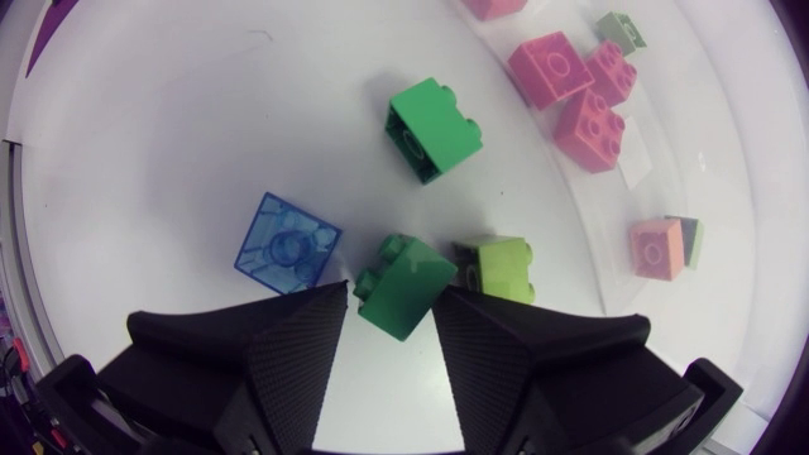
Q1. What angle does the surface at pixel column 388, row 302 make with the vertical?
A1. 87 degrees

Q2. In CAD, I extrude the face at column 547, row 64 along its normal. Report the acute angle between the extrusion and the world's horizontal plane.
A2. 89 degrees

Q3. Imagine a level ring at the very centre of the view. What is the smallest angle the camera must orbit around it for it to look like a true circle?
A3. 7 degrees

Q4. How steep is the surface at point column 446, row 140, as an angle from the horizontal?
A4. 0 degrees

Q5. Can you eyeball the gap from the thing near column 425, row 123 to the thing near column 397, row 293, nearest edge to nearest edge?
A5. 2.2 centimeters

